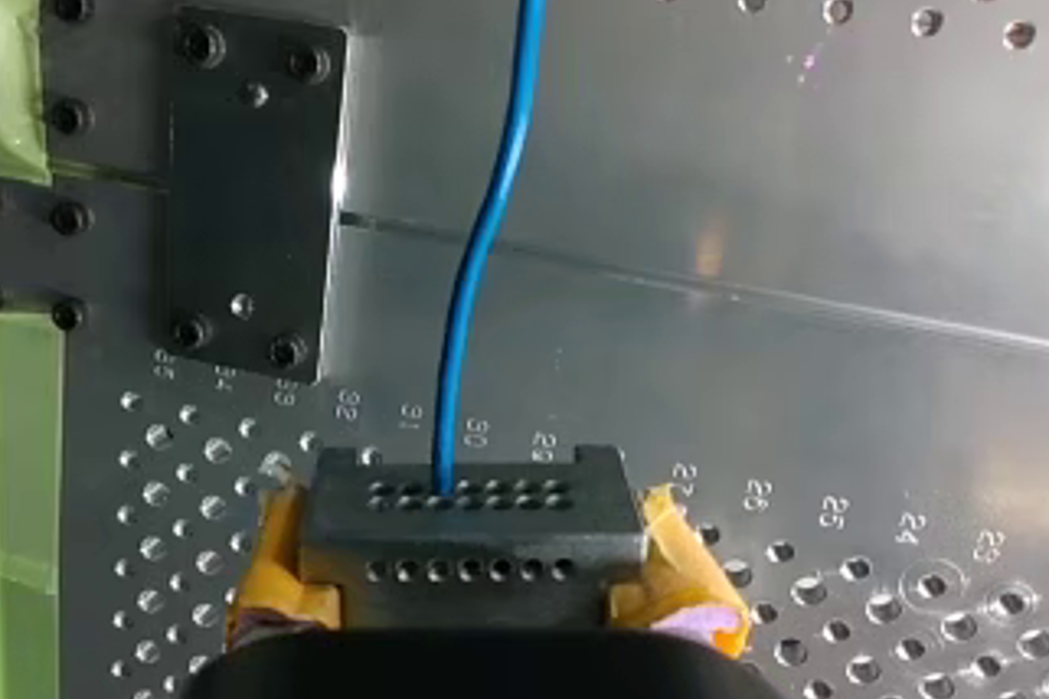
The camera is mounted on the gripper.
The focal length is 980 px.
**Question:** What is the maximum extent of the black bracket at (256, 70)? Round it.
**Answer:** 10 cm

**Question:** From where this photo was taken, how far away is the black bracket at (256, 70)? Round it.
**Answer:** 27 cm

